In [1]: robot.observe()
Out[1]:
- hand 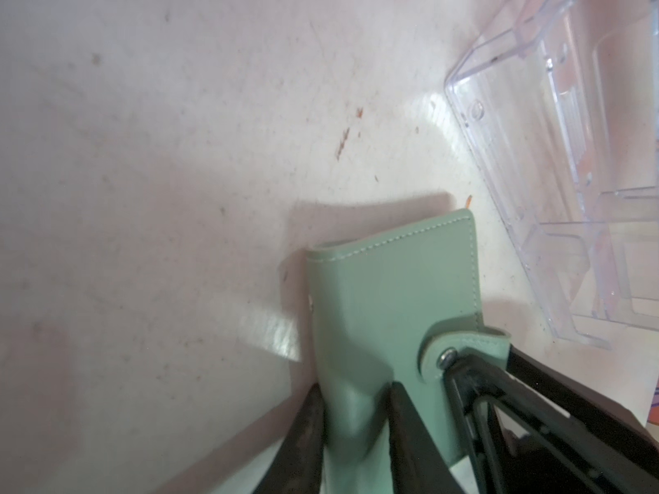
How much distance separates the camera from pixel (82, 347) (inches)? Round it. 3 inches
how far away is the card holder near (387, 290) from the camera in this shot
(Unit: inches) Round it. 3 inches
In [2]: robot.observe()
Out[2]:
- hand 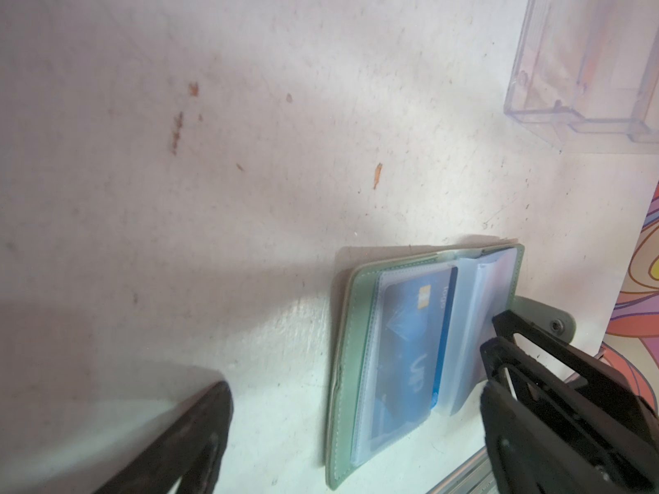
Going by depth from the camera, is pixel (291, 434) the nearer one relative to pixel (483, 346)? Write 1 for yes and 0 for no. 1
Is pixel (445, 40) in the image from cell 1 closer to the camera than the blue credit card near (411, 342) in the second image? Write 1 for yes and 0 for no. 1
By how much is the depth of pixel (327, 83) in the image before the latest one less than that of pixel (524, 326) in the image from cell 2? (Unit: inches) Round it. 4 inches
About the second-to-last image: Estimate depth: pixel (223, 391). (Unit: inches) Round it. 3 inches
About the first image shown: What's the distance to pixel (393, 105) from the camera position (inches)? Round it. 4 inches
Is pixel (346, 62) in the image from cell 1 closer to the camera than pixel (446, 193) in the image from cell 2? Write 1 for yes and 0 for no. 1
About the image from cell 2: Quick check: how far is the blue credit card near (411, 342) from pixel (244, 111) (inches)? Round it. 5 inches
